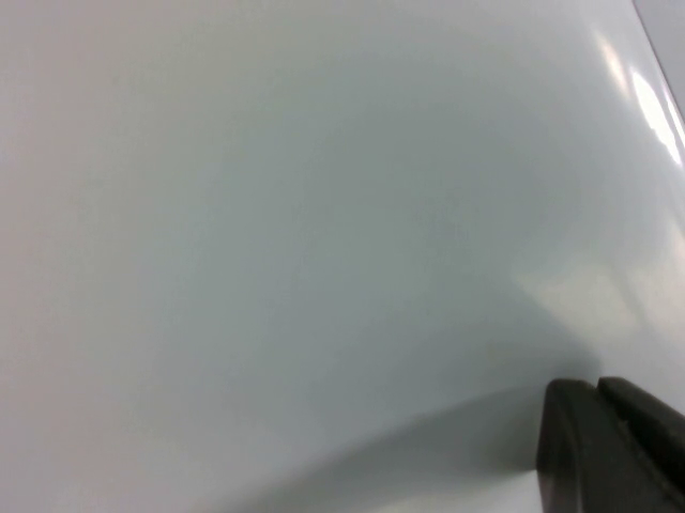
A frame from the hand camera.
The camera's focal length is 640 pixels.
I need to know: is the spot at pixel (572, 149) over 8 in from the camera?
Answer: no
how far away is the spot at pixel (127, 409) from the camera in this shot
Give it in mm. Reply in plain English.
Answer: Measured from the camera, the spot at pixel (127, 409) is 101 mm away.
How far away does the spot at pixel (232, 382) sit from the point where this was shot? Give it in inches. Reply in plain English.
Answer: From where the picture was taken, the spot at pixel (232, 382) is about 4.3 in away.
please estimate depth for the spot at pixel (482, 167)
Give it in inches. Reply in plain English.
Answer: The spot at pixel (482, 167) sits 4.7 in from the camera.
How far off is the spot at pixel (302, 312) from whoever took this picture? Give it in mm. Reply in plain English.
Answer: The depth of the spot at pixel (302, 312) is 114 mm.
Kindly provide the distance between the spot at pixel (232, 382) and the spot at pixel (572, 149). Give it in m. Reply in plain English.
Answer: The spot at pixel (232, 382) and the spot at pixel (572, 149) sit about 0.078 m from each other.
